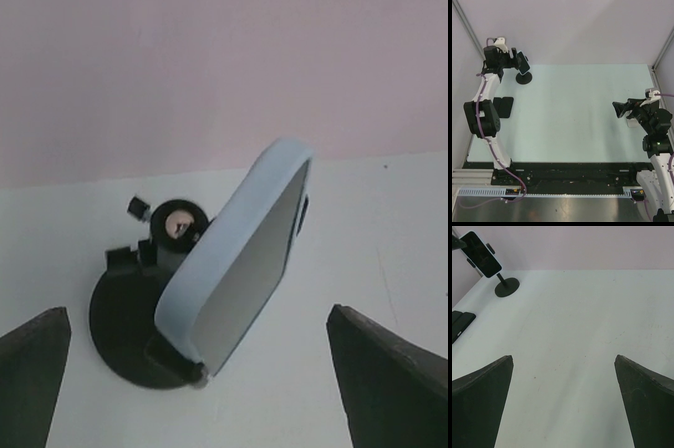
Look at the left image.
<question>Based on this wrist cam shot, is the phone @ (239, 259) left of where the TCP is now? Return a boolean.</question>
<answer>false</answer>
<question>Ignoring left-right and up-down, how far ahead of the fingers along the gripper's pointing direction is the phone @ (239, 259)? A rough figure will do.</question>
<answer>1cm or so.</answer>
